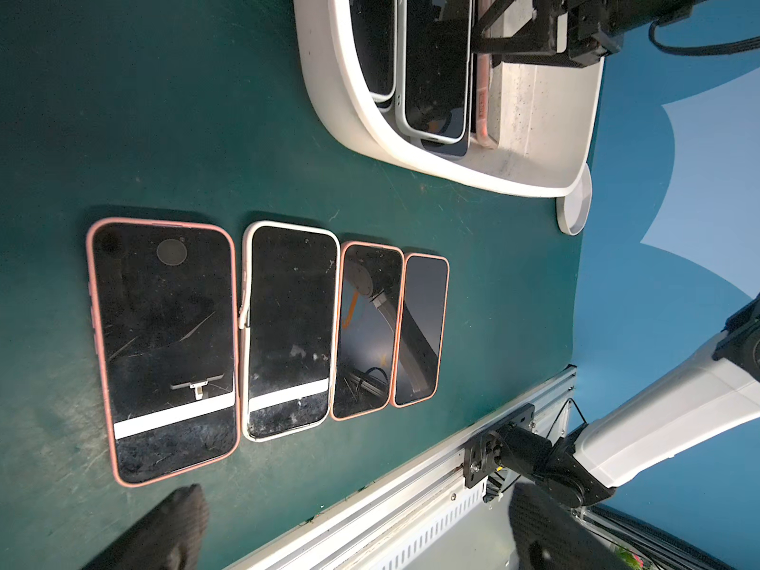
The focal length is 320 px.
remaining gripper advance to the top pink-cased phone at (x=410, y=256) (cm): 23.8
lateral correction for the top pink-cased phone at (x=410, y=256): right
